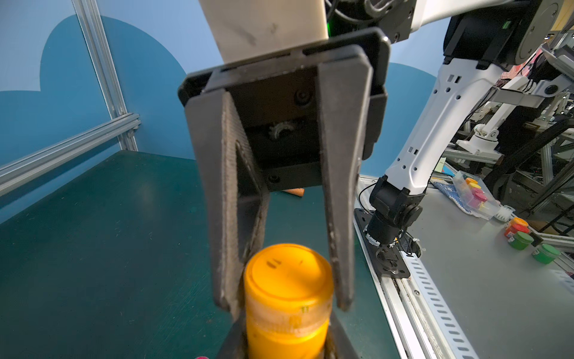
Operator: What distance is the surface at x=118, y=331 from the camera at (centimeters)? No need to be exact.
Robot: 27 centimeters or so.
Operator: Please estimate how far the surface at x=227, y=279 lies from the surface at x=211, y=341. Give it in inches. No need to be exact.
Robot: Roughly 11 inches.
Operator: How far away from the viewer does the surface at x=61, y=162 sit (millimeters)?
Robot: Estimated at 429 millimeters.
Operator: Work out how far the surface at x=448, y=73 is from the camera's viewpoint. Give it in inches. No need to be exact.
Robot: Its depth is about 12 inches.
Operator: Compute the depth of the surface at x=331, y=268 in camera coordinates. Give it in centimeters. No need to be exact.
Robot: About 7 centimeters.
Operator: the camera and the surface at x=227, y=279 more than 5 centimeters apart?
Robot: yep
